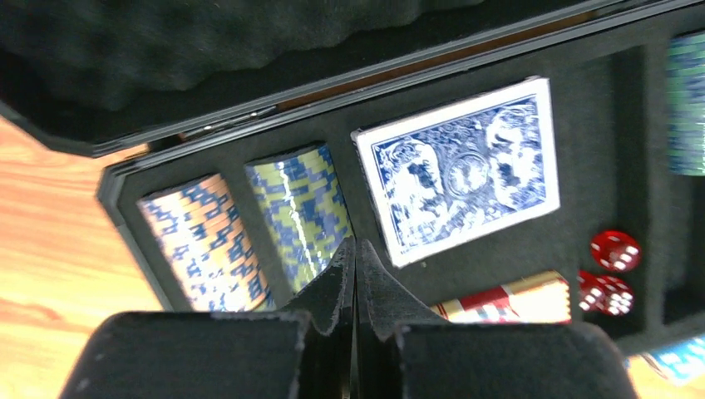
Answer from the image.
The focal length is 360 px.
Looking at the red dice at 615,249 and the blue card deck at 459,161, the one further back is the red dice.
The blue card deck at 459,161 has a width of 90 mm.
